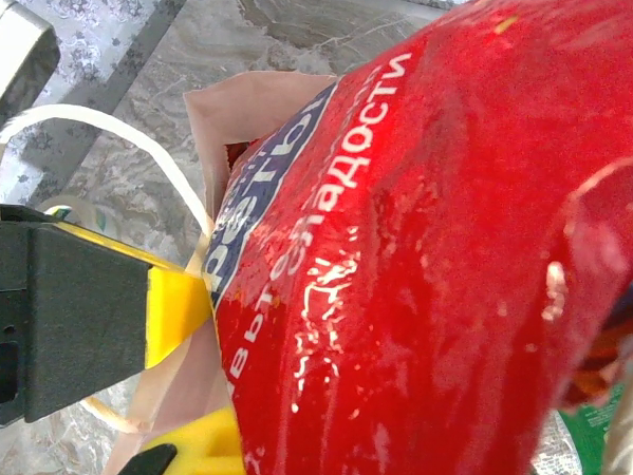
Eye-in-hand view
I need the depth offset of the surface at 76,35 relative to the surface at 2,105, please. (in mm) Tell me briefly.
=> Estimated 425 mm.
How far is it from the surface at 2,105 over to the surface at 137,174 in mm? Tell me briefly.
=> Looks like 431 mm.
Can you estimate how far the surface at 147,97 is from the surface at 197,53 in mm? Tell me briefly.
=> About 91 mm, straight-line.
